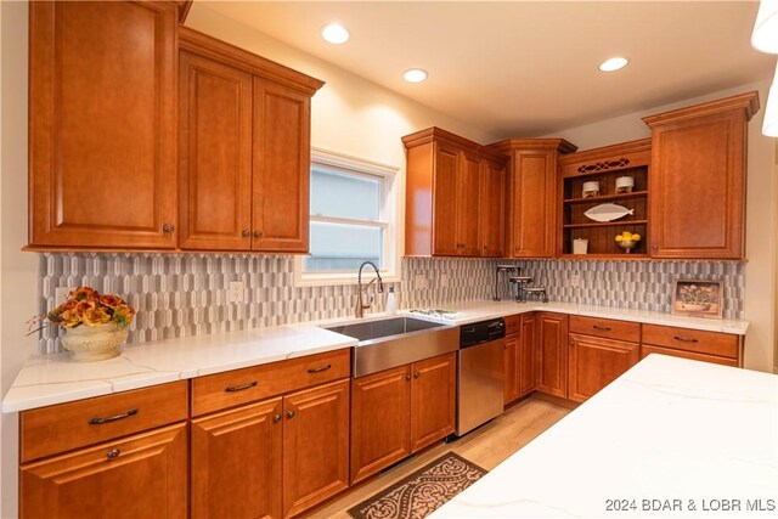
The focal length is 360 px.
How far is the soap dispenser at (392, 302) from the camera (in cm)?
282.2
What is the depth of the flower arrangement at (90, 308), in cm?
146.1
